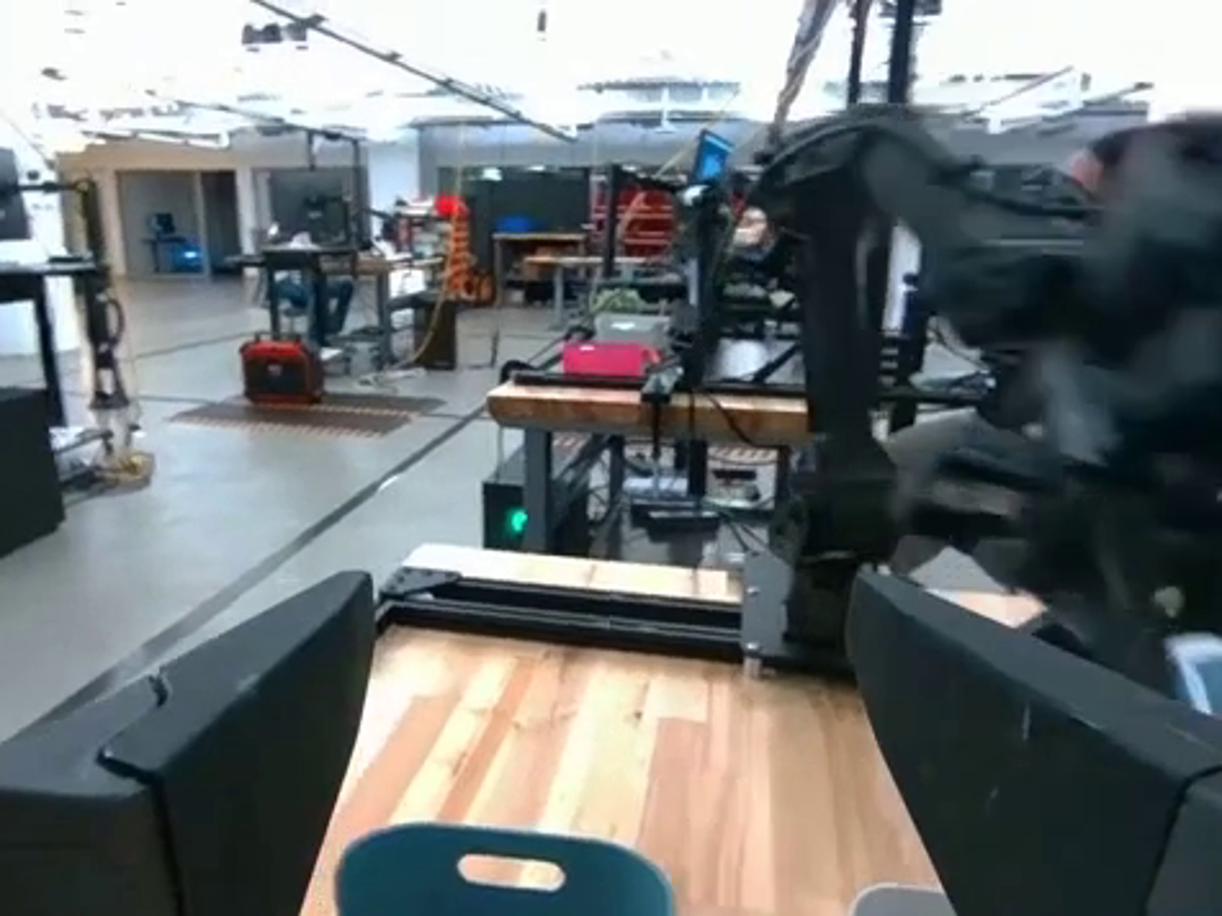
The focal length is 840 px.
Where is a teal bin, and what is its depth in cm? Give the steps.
Position in the image: (402, 886)
Edges: (338, 874), (665, 874)
Size in the image = 665 - 338 = 327 px
Real size: about 14.2 cm
Distance from the camera = focal length * real size / size in the image = 840 * 14.2 / 327 = 36.5 cm
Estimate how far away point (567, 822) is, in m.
0.501
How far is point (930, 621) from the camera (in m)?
0.090
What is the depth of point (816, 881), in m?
0.455
